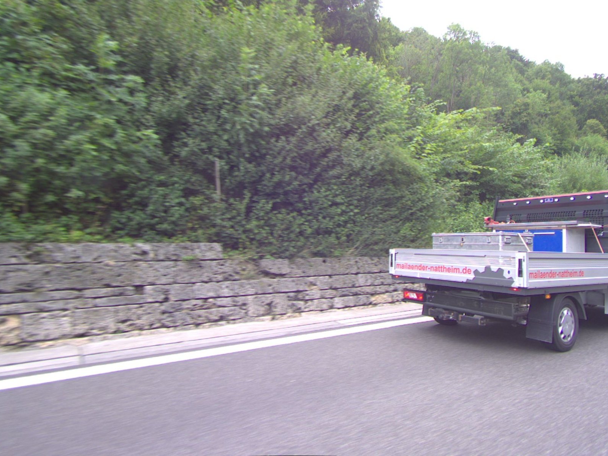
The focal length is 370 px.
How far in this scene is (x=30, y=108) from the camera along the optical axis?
5.56 metres

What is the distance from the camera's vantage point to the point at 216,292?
642 centimetres

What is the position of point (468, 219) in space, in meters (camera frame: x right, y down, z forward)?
(2.65, -0.14, 6.11)

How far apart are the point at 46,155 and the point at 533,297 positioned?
25.0 feet

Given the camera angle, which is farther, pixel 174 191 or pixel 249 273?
pixel 249 273

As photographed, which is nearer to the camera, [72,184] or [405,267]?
[405,267]

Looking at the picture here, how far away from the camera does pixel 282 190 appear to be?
7792 millimetres

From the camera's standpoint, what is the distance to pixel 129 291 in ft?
18.6

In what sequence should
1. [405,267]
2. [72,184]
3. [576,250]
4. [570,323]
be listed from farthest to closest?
[570,323] → [72,184] → [576,250] → [405,267]

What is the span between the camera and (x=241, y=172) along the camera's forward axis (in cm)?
724

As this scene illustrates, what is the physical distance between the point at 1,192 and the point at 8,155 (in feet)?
1.78

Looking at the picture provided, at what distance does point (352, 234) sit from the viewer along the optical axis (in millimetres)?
8458

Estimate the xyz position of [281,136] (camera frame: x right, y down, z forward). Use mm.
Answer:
(-472, -1808, 7694)

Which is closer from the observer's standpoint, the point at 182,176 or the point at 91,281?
the point at 91,281

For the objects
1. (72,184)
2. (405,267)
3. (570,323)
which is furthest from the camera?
(570,323)

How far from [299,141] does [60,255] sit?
478cm

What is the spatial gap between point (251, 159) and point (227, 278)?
2.27m

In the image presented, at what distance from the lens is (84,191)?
19.7 ft

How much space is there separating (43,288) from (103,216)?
1.54 meters

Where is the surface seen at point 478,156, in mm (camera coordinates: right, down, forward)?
(7317, -2882, 15919)

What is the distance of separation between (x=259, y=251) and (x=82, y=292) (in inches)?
125

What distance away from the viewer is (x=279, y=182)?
297 inches

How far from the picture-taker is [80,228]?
18.6ft
